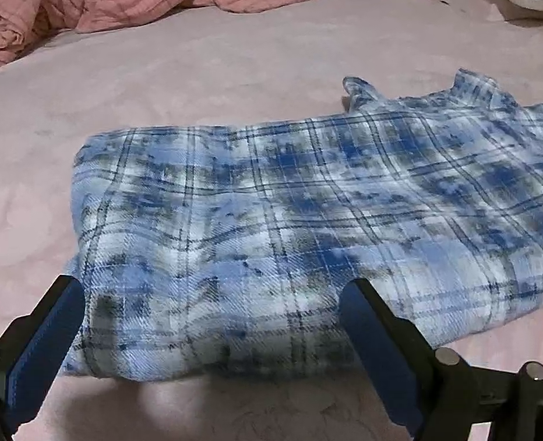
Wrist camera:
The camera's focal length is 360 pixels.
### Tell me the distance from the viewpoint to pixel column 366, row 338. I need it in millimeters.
96 mm

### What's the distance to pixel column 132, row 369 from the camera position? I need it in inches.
4.7 in

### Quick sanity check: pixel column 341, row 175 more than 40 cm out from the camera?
Nope

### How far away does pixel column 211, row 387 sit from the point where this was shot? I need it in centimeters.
13.6 cm

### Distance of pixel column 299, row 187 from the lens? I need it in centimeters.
21.2 cm

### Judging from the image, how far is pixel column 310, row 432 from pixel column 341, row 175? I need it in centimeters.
15.2 cm

